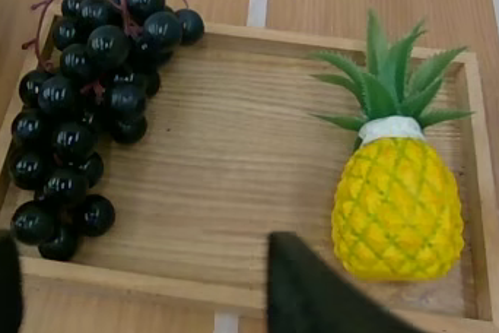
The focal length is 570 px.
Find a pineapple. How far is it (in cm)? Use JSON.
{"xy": [396, 209], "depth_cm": 23.9}
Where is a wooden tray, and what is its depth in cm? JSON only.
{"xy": [234, 165], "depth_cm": 31.1}
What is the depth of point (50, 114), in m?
0.274
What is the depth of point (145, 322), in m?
0.278
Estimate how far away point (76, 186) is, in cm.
26.2
